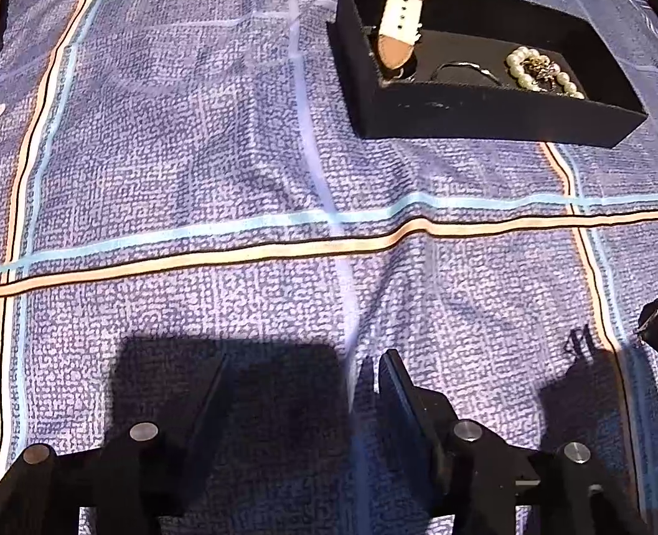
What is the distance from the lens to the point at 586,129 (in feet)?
0.621

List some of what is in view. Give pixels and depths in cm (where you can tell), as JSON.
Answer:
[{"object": "pearl bracelet", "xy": [546, 75]}, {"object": "blue checked cloth", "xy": [197, 140], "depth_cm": 16.8}, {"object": "watch", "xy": [399, 28], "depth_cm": 14.4}, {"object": "black tray", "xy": [490, 115], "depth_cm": 17.4}]

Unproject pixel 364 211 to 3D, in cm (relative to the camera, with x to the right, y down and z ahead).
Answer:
(1.6, -2.5, 16.8)

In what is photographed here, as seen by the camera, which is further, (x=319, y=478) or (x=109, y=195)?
(x=109, y=195)

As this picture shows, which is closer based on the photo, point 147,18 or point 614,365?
point 614,365

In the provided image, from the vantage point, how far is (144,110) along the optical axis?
167mm

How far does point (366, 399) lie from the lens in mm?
141

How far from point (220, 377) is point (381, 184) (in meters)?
0.116

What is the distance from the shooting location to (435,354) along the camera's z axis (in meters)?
0.149

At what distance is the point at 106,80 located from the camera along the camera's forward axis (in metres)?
0.174

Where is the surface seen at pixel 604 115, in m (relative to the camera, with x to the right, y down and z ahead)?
(0.169, -0.090, 0.174)

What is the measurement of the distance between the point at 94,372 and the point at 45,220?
81 mm

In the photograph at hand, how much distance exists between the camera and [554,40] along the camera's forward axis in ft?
0.731

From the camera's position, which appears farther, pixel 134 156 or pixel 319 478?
pixel 134 156

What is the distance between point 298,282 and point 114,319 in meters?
0.078

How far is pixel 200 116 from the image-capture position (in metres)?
0.169

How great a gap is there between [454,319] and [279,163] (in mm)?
103

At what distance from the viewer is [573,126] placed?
18.6cm
